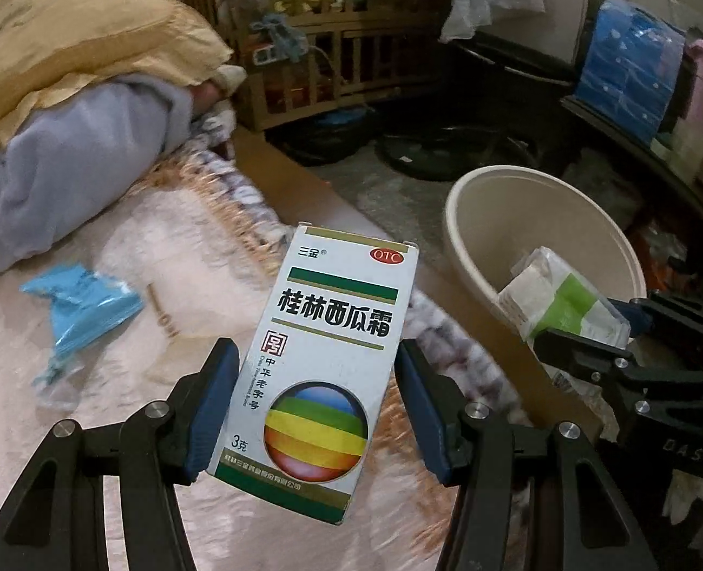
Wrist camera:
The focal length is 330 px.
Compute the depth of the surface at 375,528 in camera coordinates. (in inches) 5.8
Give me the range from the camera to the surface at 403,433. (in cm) 18.2
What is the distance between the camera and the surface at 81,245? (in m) 0.278
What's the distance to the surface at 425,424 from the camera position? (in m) 0.088
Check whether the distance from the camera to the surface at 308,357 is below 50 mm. Nope
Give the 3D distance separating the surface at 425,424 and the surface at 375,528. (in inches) 4.4
